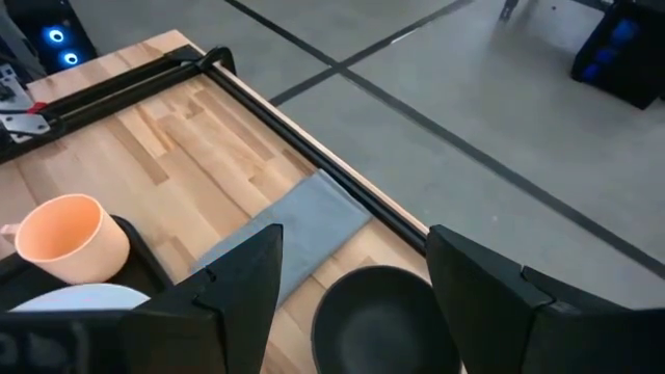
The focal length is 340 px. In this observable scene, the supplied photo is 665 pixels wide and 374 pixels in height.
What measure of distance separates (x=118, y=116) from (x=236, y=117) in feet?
0.685

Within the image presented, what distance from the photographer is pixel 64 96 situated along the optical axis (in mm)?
599

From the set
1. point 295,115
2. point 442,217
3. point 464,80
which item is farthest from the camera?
point 464,80

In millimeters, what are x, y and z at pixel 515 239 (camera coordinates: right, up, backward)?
(846, -246, -1539)

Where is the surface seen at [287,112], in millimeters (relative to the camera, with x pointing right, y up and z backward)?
(-247, 415, -1934)

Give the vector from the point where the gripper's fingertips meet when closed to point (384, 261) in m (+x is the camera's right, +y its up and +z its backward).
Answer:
(0.064, -0.085, -0.355)

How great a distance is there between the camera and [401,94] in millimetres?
2102

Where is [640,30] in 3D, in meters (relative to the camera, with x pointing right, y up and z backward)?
(1.776, 0.887, -1.928)

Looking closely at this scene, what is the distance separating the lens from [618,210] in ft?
5.489

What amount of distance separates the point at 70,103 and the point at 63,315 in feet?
2.364

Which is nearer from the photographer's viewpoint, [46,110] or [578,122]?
[46,110]

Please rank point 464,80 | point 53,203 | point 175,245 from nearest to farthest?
point 53,203
point 175,245
point 464,80

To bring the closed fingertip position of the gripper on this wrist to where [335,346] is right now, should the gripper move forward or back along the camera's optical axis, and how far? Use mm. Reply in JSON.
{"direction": "forward", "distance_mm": 256}

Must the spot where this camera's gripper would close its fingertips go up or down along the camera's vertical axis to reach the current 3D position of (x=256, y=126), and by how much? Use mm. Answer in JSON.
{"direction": "up", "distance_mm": 124}

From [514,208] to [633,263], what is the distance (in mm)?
532

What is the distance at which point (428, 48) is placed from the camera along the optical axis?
2423 millimetres

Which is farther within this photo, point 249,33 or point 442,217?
point 249,33

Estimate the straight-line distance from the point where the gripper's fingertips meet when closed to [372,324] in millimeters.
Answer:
317

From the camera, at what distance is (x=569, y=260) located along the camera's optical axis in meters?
1.491

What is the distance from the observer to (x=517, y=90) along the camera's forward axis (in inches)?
86.36

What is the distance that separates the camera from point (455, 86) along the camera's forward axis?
2180 mm

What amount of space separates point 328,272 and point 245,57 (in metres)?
2.092

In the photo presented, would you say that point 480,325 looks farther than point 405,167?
No

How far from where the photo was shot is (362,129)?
189.1 cm

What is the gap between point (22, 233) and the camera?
0.362 m

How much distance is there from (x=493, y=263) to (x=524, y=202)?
6.039 feet

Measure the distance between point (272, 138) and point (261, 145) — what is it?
0.025m
